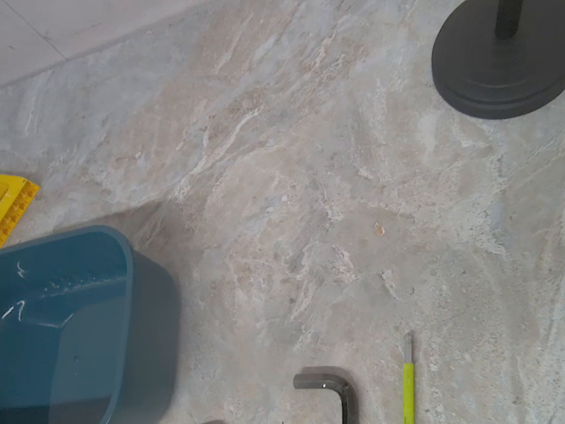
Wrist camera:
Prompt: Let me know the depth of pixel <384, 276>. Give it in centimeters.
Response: 27.7 centimeters.

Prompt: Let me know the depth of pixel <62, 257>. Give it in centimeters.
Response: 36.6 centimeters.

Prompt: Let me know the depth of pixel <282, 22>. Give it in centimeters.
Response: 44.8 centimeters.

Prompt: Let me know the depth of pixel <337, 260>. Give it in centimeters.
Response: 30.1 centimeters.

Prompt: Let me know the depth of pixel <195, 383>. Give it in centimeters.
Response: 31.1 centimeters.

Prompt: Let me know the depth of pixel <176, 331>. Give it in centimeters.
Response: 33.3 centimeters.

